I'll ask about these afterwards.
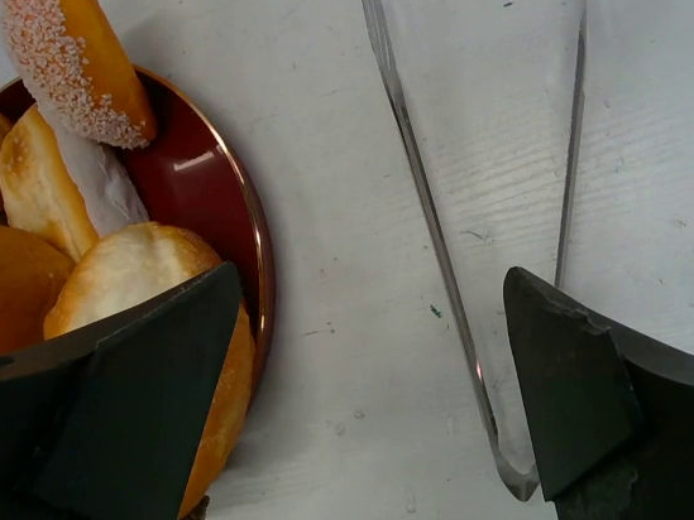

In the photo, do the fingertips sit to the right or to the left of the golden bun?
right
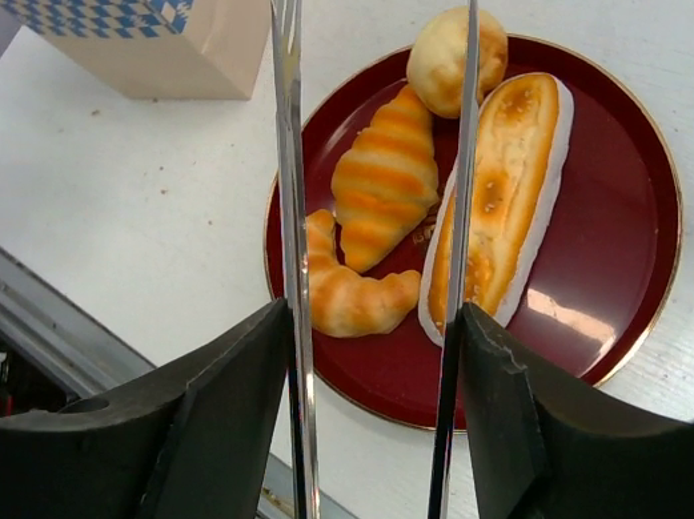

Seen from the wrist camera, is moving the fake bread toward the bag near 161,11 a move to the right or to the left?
left
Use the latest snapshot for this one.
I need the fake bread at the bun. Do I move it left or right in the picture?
left
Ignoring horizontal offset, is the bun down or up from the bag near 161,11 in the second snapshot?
down
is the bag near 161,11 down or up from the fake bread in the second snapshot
up
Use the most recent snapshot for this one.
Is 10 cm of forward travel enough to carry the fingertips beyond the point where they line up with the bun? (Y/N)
N
